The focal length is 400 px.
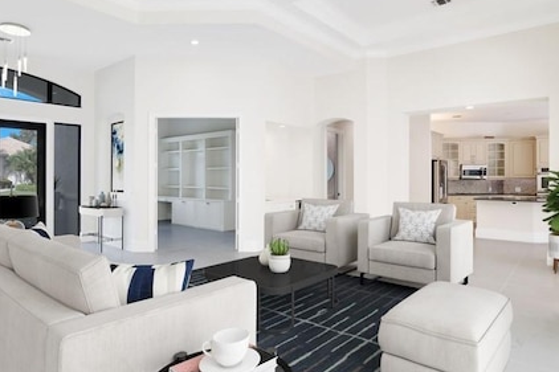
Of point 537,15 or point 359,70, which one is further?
point 359,70

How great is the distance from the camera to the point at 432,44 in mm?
6417

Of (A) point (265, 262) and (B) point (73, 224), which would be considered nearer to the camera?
(A) point (265, 262)

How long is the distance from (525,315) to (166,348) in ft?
11.1

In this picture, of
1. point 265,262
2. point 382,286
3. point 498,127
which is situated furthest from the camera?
point 498,127

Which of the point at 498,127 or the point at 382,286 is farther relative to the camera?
the point at 498,127

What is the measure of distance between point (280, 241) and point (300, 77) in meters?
4.59

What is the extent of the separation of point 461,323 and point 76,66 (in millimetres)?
6814

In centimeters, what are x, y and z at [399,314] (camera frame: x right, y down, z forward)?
(66, 72, 234)

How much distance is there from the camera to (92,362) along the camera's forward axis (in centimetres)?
128

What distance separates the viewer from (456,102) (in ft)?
20.6

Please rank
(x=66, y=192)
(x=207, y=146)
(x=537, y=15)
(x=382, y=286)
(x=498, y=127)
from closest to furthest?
(x=382, y=286), (x=537, y=15), (x=66, y=192), (x=207, y=146), (x=498, y=127)

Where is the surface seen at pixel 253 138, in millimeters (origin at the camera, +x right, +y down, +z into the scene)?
(-449, -782, 6452)

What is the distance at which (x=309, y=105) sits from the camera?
7.58 metres

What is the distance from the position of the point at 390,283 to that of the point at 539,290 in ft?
4.93

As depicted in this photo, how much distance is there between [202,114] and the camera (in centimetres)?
619

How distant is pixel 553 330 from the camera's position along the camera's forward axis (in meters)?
3.40

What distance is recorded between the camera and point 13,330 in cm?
149

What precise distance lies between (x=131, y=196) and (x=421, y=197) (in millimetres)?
5851

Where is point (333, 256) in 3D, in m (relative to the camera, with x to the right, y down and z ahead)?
(0.59, 0.80, 4.65)

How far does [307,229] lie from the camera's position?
526cm

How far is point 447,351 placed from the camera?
2.15m

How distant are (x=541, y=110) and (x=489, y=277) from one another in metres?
6.12
